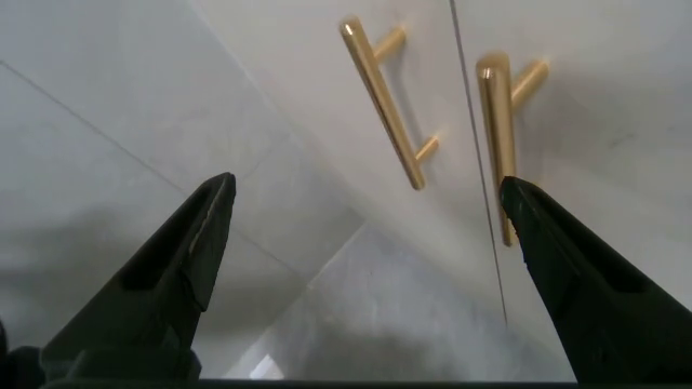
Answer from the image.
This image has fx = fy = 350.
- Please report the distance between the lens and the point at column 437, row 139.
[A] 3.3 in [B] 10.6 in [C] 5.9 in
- B
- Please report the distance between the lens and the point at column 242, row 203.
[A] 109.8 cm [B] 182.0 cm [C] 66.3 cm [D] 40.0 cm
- C
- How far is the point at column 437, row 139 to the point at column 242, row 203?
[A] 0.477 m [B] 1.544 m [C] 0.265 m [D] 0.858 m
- A
